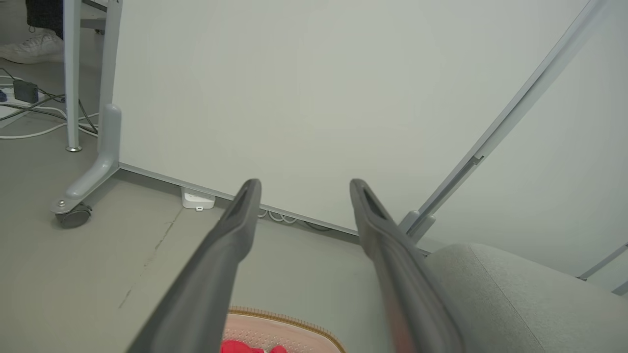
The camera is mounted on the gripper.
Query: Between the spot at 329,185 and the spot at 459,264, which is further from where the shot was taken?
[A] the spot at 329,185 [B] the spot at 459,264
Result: [A] the spot at 329,185
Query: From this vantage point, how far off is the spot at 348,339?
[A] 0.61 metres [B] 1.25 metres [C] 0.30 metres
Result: [A] 0.61 metres
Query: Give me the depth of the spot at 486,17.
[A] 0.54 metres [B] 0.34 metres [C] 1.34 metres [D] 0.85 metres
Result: [A] 0.54 metres
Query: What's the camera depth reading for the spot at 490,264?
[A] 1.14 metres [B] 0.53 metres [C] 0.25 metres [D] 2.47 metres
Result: [B] 0.53 metres
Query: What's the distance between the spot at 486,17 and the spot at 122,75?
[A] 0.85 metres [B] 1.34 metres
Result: [A] 0.85 metres
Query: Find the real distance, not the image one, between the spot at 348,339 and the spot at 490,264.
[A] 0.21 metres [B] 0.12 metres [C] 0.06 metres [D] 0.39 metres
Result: [D] 0.39 metres
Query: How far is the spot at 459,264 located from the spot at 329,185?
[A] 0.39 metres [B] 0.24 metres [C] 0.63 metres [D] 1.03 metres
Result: [A] 0.39 metres
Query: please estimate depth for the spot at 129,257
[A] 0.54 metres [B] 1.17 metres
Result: [A] 0.54 metres
